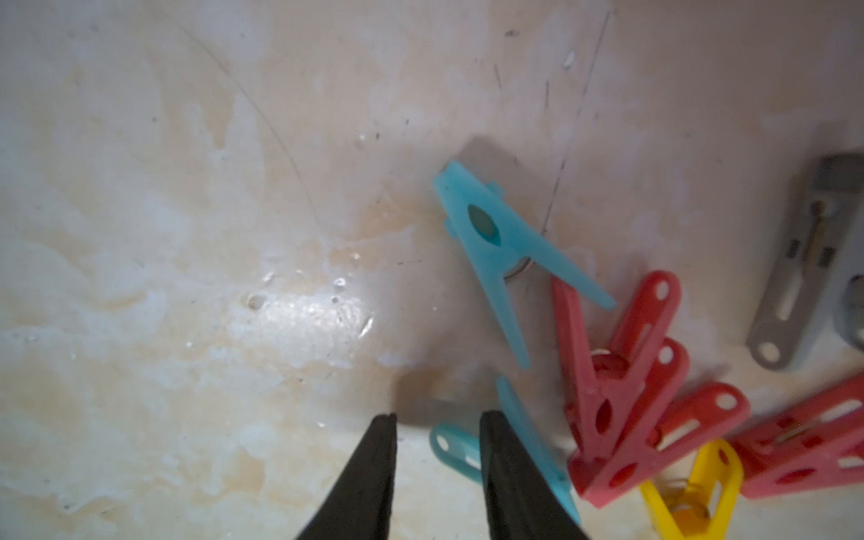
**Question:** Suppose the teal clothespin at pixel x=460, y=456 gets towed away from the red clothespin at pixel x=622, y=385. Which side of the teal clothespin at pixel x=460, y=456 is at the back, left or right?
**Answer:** right

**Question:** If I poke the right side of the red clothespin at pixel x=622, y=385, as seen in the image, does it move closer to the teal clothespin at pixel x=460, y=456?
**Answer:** yes

